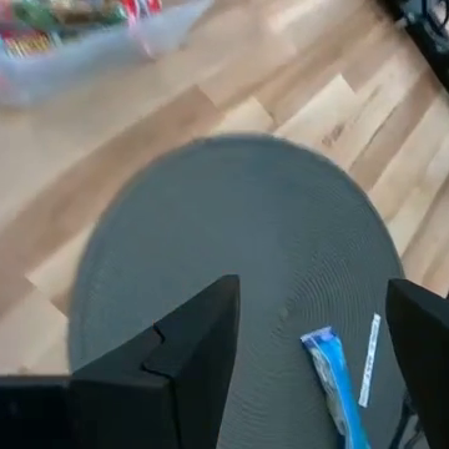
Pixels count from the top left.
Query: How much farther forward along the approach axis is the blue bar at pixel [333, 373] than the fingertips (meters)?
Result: 0.219
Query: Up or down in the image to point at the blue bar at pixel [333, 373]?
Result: down
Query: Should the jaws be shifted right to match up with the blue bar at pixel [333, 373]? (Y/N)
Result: Y.
